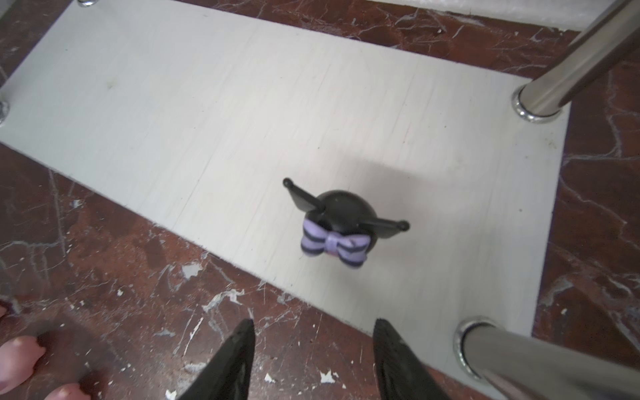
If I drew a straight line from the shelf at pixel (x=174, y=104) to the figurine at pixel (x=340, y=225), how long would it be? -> I get 0.195 meters.
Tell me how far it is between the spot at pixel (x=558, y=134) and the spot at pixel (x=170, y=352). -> The distance is about 0.348 meters.
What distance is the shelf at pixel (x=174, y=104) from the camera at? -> 0.203 meters, roughly.
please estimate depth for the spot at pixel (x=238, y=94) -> It's roughly 0.197 meters from the lens.
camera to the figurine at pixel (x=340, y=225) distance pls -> Estimated at 0.098 meters.
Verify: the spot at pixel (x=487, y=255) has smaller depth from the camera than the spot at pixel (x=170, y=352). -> yes
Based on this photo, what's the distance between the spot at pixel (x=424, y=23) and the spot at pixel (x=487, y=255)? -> About 0.271 meters, straight-line.
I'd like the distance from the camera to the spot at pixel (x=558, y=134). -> Roughly 0.153 meters from the viewpoint.
